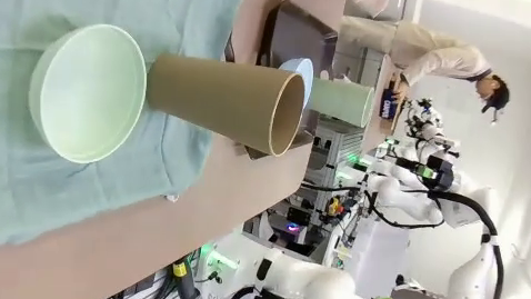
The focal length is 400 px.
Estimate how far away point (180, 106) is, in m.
0.415
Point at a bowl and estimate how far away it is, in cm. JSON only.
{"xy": [87, 89], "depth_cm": 34.5}
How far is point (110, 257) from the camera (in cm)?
49.7
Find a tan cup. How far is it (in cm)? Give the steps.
Location: (247, 103)
Endpoints: (217, 132), (231, 63)
Apparent span = sqrt((231 - 217)^2 + (132 - 63)^2) = 70 px
True span ≈ 7.1 cm
Depth = focal length * true span / apparent span = 400 * 7.1 / 70 = 40.6 cm
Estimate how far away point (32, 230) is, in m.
0.349
